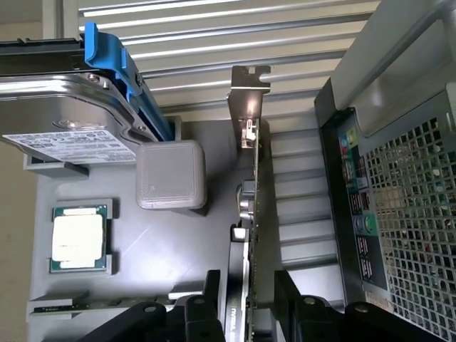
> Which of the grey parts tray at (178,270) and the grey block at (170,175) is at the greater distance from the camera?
The grey parts tray
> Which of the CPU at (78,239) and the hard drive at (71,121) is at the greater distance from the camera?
The CPU
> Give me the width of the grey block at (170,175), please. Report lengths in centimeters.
About 2.8 cm
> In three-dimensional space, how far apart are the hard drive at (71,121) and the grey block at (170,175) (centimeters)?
About 7.4 cm
